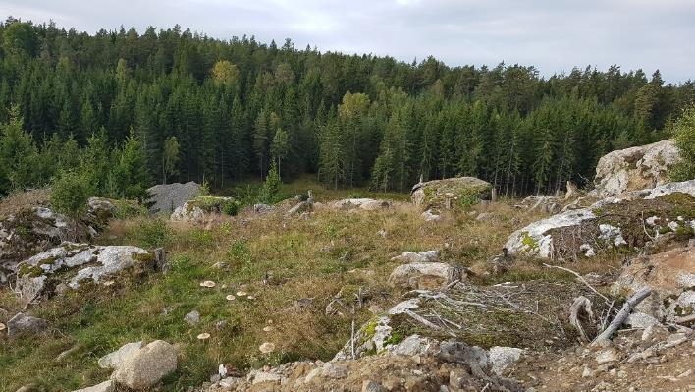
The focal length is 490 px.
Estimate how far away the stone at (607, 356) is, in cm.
687.1
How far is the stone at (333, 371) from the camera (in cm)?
663.7
